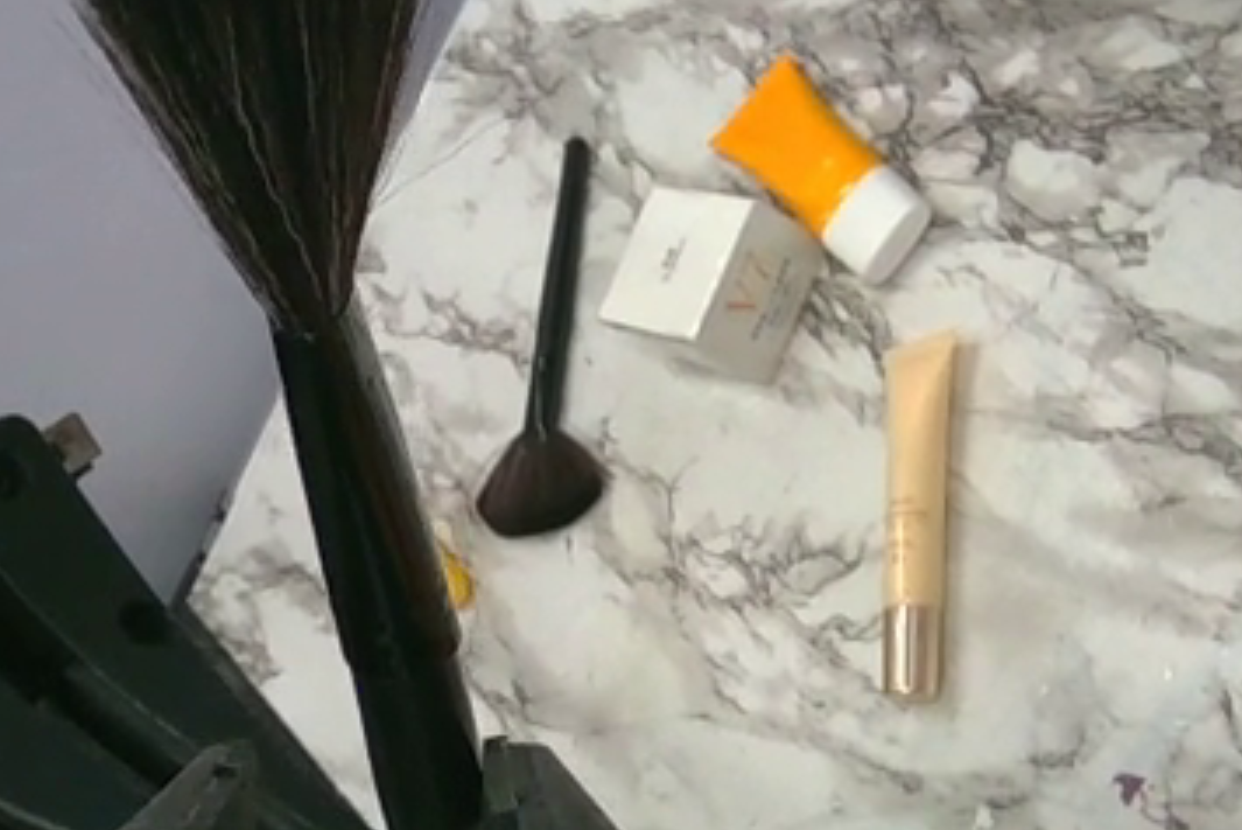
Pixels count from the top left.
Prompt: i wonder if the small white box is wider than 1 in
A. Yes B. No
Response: A. Yes

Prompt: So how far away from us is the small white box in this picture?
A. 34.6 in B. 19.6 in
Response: B. 19.6 in

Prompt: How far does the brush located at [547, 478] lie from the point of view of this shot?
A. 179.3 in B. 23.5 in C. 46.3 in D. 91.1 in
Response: B. 23.5 in

